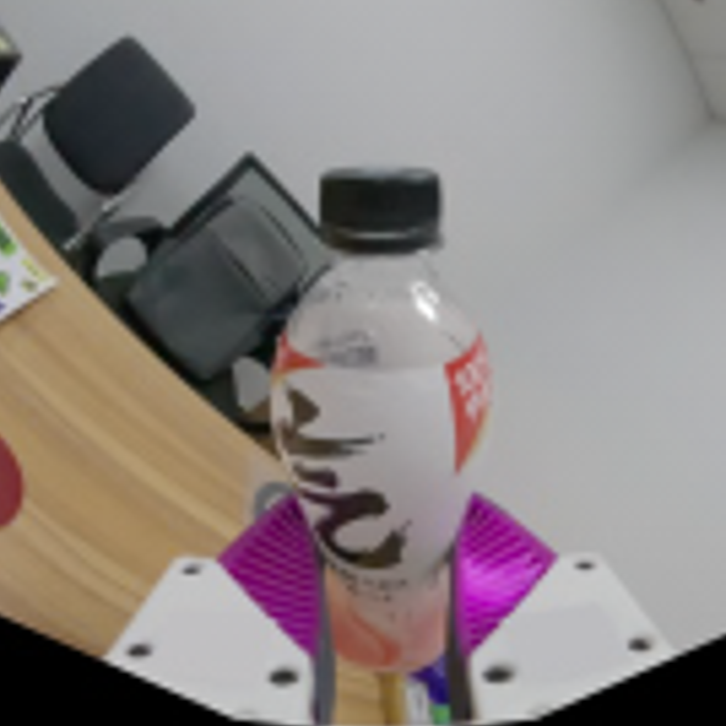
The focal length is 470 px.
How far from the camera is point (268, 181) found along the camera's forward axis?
1.213 meters

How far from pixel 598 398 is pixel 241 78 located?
59.12 inches

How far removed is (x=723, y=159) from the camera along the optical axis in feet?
4.433

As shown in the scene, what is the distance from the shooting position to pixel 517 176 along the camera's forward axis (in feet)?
5.279

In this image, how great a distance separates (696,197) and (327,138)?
1.385 metres

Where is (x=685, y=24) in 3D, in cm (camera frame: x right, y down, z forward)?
(134.9, -136.9, 122.2)

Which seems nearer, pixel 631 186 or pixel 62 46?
pixel 62 46

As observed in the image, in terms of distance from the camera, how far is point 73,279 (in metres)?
0.498

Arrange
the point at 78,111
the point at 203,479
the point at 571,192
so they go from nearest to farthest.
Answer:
the point at 203,479 < the point at 78,111 < the point at 571,192

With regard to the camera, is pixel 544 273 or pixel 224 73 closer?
pixel 224 73

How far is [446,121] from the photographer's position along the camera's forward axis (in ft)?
4.864

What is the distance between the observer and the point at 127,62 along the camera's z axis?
1.029 metres

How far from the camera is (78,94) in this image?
1012mm

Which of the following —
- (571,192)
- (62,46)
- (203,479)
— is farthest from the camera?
(571,192)

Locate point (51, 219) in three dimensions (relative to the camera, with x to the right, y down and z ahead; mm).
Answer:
(-871, -365, 1057)

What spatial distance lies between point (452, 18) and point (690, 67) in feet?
3.866

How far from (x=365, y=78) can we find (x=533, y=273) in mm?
1007

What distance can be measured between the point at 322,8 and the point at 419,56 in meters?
0.378

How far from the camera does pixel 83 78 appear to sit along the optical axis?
39.32 inches

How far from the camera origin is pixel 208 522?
0.468 metres

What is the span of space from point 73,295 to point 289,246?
70.8 cm

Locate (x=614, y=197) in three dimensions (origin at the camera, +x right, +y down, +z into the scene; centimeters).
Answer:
(105.4, -66.8, 169.4)

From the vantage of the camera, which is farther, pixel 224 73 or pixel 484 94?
pixel 484 94
